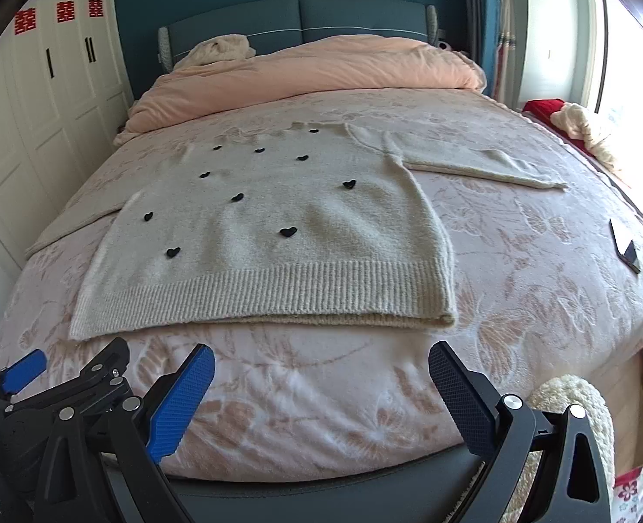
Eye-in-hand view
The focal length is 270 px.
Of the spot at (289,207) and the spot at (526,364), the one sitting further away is the spot at (289,207).
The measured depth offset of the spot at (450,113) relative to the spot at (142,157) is eleven centimetres.
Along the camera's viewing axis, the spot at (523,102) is one hundred thirty-four centimetres out.
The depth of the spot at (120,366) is eight centimetres.
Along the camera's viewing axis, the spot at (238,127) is sixty-three centimetres out.
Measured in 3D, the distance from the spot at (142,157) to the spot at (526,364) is eighty-nine centimetres.
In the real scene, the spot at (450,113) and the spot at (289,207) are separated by seventy-one centimetres, point to point.
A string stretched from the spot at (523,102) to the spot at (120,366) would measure two hundred forty-two centimetres.
